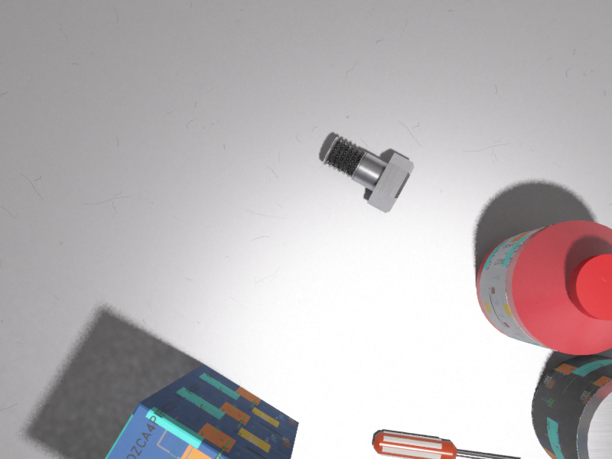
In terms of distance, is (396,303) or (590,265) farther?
(396,303)

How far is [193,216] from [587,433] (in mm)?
270

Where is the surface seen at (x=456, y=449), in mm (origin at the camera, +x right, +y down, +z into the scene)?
(92, 135, 553)

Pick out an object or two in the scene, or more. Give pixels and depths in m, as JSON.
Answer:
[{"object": "bottle", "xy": [551, 287], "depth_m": 0.435}]

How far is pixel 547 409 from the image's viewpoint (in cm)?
52.4

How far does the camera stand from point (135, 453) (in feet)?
1.23

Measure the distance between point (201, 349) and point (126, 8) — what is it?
0.744 ft

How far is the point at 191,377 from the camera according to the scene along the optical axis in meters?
0.50

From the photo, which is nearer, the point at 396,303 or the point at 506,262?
the point at 506,262

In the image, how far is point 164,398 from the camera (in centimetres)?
41.1

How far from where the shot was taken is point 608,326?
0.43 metres

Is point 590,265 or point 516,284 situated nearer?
point 590,265

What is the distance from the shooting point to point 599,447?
453mm

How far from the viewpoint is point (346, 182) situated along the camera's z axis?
576 mm

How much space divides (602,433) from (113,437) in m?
0.30

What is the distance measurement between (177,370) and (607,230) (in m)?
0.28

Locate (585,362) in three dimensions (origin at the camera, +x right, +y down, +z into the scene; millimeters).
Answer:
(163, 78, 526)

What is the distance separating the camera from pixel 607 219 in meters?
0.57
